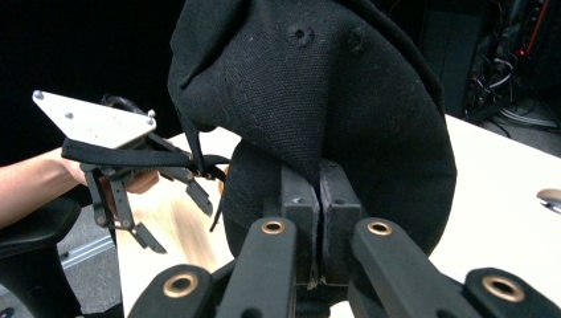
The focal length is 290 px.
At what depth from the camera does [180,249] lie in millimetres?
396

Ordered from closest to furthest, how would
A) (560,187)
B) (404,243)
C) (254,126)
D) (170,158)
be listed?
(404,243) → (254,126) → (170,158) → (560,187)

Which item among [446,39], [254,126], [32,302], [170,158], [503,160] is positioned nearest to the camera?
[254,126]

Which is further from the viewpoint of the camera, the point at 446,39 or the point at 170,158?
the point at 446,39

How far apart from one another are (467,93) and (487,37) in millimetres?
251

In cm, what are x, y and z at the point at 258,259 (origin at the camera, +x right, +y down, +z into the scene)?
(-0.4, 2.1, 5.9)

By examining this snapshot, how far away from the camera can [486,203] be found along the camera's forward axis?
365 millimetres

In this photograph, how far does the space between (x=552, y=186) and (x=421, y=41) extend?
1.206 m

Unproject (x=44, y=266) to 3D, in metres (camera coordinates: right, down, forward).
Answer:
(-0.373, 0.171, 0.451)

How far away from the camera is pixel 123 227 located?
0.279m

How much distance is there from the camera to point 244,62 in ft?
0.290

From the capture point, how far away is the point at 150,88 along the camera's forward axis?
44.70 inches

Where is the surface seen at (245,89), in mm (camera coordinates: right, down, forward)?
(-11, -21, 88)

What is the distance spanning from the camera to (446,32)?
1263mm

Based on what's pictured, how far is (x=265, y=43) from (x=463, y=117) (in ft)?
5.356

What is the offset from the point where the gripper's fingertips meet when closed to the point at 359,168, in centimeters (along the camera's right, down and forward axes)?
(2.3, -0.2, 0.4)

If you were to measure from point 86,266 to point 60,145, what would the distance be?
0.520m

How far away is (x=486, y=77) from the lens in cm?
141.2

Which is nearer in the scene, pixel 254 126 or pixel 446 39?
pixel 254 126

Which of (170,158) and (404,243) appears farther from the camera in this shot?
(170,158)

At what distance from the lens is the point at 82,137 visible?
25.4cm

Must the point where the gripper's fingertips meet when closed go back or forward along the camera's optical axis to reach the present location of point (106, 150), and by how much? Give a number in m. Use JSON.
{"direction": "forward", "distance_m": 0.152}

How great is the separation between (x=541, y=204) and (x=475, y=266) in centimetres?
13.2

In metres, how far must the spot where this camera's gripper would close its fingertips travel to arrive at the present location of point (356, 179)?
0.025

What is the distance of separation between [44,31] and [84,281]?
0.935 m

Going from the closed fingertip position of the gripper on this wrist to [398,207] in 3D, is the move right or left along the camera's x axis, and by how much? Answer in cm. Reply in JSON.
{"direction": "right", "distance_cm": 4.5}

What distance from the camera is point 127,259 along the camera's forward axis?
15.62 inches
